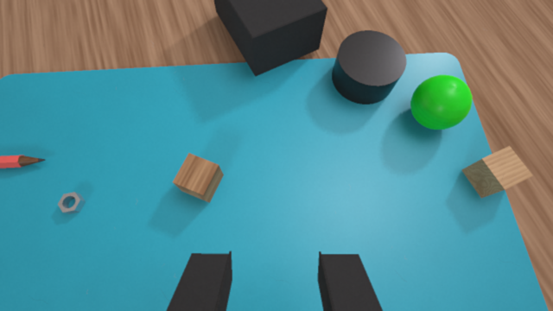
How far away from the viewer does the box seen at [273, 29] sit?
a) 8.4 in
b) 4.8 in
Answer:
a)
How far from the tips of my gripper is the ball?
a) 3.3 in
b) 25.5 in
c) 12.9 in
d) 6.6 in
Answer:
d)
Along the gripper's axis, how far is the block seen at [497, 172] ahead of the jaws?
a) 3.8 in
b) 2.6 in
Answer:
a)
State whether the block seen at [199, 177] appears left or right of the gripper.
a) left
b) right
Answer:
a)
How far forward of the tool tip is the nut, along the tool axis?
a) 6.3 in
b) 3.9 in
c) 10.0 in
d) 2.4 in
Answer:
b)
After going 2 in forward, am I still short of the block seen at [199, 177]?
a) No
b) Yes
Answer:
b)
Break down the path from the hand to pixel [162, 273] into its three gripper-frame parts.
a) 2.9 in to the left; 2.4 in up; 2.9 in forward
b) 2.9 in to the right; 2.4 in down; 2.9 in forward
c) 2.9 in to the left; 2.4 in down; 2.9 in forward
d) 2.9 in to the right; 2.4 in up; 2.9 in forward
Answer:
c)
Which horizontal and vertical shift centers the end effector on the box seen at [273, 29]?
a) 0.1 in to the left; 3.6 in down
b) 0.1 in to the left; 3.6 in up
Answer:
b)
